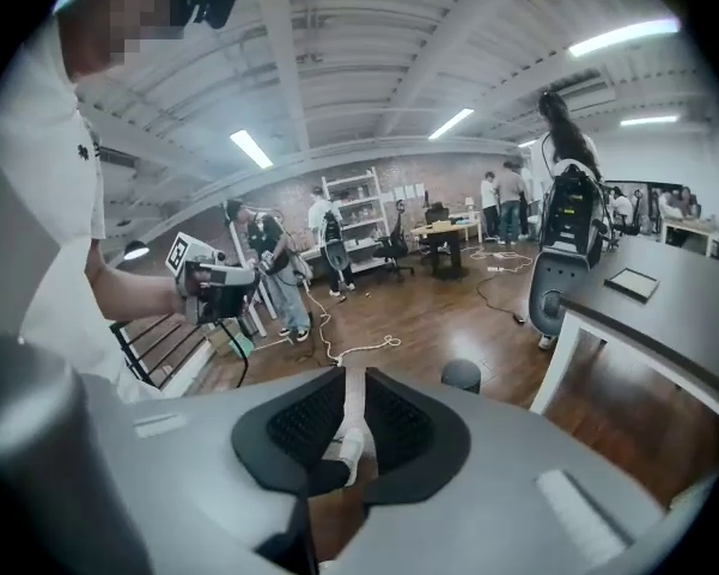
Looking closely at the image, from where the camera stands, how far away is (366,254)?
3473 millimetres

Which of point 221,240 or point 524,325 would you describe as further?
point 221,240

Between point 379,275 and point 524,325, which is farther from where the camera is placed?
point 379,275

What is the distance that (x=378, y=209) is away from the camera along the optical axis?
3188 mm

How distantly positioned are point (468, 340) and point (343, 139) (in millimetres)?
3991

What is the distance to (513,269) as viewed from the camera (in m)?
1.935

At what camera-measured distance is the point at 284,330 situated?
6.490 feet

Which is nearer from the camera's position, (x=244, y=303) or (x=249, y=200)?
(x=244, y=303)

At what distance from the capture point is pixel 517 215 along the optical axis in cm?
266.6

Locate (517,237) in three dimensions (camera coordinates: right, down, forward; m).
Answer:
(3.142, -0.972, 2.850)

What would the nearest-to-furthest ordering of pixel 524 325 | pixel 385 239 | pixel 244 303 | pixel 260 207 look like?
pixel 244 303, pixel 524 325, pixel 385 239, pixel 260 207

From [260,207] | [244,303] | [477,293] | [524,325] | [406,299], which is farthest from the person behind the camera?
[260,207]

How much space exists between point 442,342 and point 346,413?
81.8 centimetres

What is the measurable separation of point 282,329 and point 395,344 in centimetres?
136.8

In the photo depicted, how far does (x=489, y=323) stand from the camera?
4.100ft

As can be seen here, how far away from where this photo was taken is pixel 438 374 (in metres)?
0.995

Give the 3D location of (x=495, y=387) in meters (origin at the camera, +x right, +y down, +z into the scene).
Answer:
(0.733, 0.547, 0.774)

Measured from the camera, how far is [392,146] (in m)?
3.168

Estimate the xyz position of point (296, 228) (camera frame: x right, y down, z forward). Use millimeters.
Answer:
(-1248, -1150, 3345)

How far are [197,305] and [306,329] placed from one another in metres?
1.659

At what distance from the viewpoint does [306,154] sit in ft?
8.930

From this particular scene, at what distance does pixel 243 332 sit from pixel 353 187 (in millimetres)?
3007

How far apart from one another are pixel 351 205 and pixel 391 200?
1.063m
